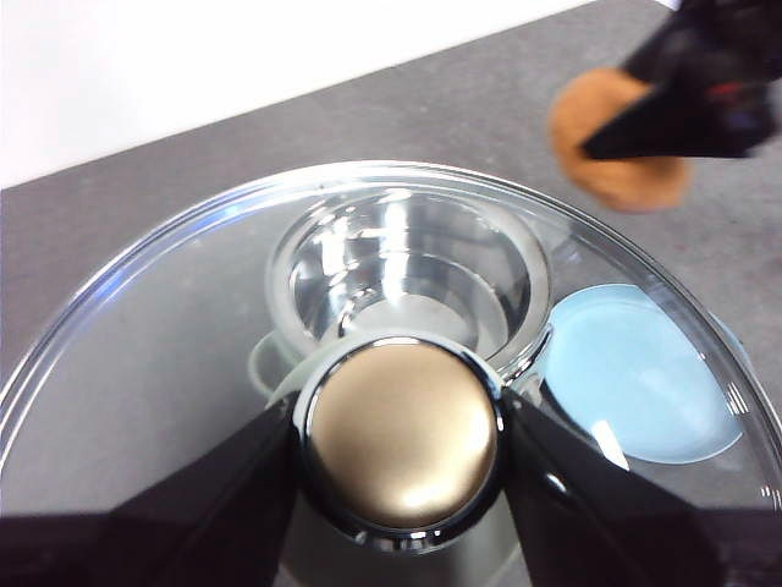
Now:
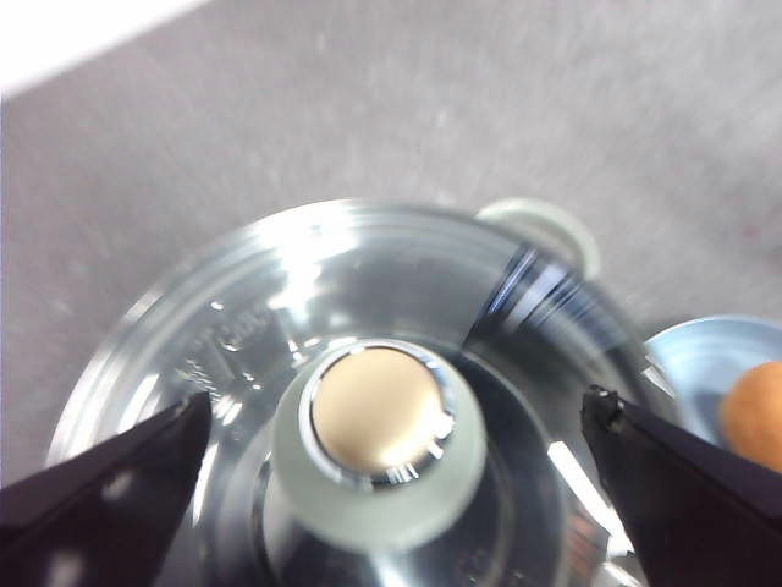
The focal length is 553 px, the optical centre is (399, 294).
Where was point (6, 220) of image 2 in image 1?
[220, 182]
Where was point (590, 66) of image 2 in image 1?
hidden
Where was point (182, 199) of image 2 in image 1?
hidden
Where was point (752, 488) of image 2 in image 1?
on the gripper
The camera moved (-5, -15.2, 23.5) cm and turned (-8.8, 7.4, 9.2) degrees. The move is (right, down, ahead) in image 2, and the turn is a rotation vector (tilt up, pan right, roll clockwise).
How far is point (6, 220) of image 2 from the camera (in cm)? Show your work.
Same point in image 1: (220, 182)
Lens distortion: small
With the camera's turn undone = (220, 182) rotated by (8.8, -7.4, -9.2) degrees = (103, 121)
Disparity in y = 121 - 220 = -99 px
Pixels from centre = 121 - 294 = -173 px
Depth = (focal length × move down - pixels from centre × move ahead) / disparity = (553 × (-15.2) - (-173) × 23.5) / (-99) = (-8405.6 - (-4065.5)) / (-99) = -4340.1 / (-99) = 43.8 cm
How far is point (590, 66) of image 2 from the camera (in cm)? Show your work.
Same point in image 1: hidden, so can't triangulate
Depth ≈ 54.3 cm
